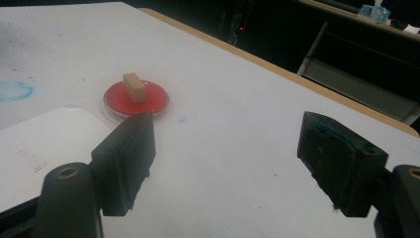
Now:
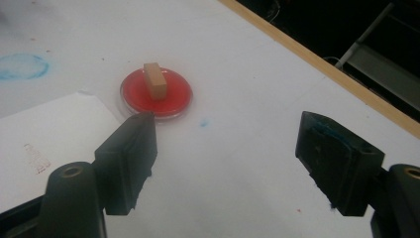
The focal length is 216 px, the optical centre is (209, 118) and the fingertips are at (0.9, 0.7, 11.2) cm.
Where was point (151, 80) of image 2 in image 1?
[131, 85]
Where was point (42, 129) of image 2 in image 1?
[34, 138]
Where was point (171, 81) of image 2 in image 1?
[149, 88]
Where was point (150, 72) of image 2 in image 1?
[129, 79]
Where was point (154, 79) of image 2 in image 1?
[134, 84]
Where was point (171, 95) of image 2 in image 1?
[151, 99]
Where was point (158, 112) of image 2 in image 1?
[142, 112]
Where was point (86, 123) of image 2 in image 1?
[76, 130]
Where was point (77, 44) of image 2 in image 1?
[58, 70]
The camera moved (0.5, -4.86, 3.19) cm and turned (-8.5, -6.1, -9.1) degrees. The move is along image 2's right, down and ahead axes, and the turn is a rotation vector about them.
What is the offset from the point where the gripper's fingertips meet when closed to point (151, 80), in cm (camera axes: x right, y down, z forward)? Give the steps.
Same point in image 1: (131, 85)
Lens distortion: small
Without the rotation = (131, 85) rotated by (8.5, 6.1, 9.1) degrees = (162, 42)
Disparity in y = 42 − 80 = -38 px
Pixels from centre = 42 − 118 = -76 px
Depth = (focal length × move down − pixels from centre × move ahead) / disparity = (216 × (-4.86) − (-76) × 3.19) / (-38) = (-1049.76 − (-242.44)) / (-38) = -807.32 / (-38) = 21.2 cm
Right of the camera = (x − centre x) × depth / focal length = (151 − 209) × 21.2 / 216 = -5.7 cm
Down from the camera = (y − centre y) × depth / focal length = (80 − 118) × 21.2 / 216 = -3.7 cm
From the fingertips = (right, down, depth) − fingertips = (-5.7, -3.7, 21.2) − (0.9, 0.7, 11.2) = (-6.6, -4.4, 10.0) cm
Is that point where the fingertips would close? no
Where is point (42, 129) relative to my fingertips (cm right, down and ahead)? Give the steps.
Same point in image 1: (34, 138)
Lens distortion: small
Without the rotation = (34, 138) rotated by (8.5, 6.1, 9.1) degrees = (70, 81)
Disparity in y = 81 − 129 = -48 px
Pixels from centre = 81 − 118 = -37 px
Depth = (focal length × move down − pixels from centre × move ahead) / disparity = (216 × (-4.86) − (-37) × 3.19) / (-48) = (-1049.76 − (-118.03)) / (-48) = -931.73 / (-48) = 19.4 cm
Right of the camera ≈ -15.2 cm
Down from the camera ≈ 1.0 cm
From the fingertips = (right, down, depth) − fingertips = (-15.2, 1.0, 19.4) − (0.9, 0.7, 11.2) = (-16.1, 0.3, 8.2) cm
Is that point where the fingertips would close? no
